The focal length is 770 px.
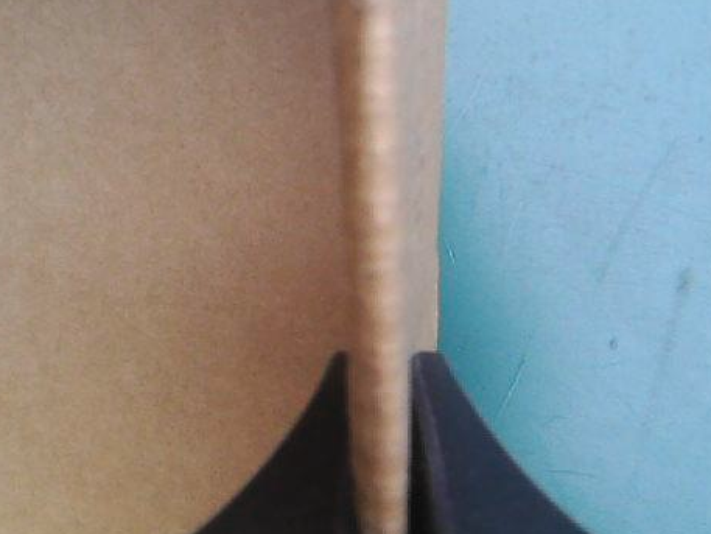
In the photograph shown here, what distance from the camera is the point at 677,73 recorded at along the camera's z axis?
313mm

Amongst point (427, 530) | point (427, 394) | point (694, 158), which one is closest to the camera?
point (427, 530)

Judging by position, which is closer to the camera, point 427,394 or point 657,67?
point 427,394

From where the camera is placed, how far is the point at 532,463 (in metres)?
0.32

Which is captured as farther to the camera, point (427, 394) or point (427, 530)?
point (427, 394)

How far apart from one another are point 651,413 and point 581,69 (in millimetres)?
145

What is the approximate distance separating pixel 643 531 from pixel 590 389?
58 mm

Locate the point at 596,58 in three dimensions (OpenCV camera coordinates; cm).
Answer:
(10.2, -8.8, 31.8)

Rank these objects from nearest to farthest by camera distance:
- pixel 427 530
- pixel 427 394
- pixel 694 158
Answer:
pixel 427 530 < pixel 427 394 < pixel 694 158

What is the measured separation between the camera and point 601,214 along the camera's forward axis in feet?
1.04

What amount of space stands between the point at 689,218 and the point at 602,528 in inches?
5.14

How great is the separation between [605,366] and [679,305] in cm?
3.9

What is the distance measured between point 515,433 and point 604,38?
0.558ft

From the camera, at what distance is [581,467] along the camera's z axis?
320 mm

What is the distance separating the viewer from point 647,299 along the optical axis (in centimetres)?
31.6

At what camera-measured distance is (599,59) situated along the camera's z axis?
1.043ft

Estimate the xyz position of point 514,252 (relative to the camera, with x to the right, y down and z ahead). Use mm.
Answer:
(67, -6, 323)

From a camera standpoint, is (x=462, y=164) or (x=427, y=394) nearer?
(x=427, y=394)

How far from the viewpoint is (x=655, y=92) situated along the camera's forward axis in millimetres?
315

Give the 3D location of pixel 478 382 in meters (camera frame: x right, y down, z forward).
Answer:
(0.052, 0.048, 0.325)

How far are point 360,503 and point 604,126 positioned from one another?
0.27m

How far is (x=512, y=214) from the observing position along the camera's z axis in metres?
0.32

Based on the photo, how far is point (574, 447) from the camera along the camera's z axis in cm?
32.0
